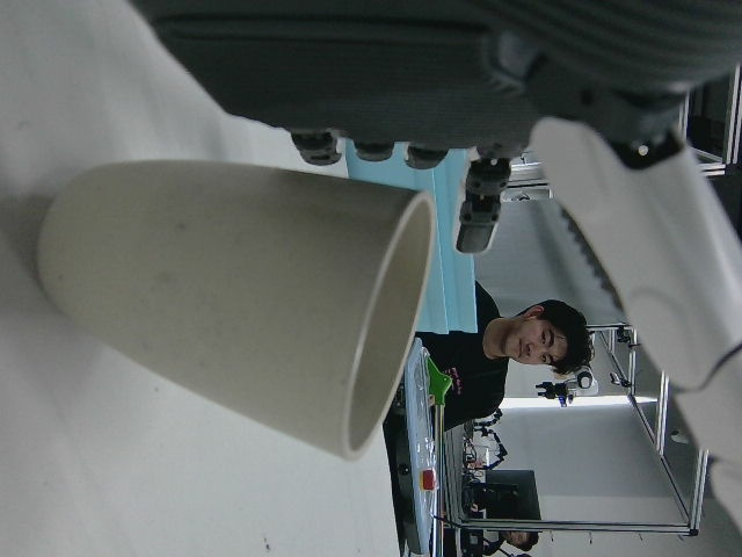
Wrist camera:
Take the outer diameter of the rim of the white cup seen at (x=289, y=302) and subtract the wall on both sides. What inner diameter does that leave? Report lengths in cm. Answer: 7
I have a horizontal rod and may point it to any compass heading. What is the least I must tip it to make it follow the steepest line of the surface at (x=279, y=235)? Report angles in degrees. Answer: 90
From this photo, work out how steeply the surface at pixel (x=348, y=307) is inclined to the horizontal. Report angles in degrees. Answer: 87
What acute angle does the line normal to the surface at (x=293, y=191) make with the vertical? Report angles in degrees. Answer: 83
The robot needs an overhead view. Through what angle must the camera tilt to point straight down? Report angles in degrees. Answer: 77
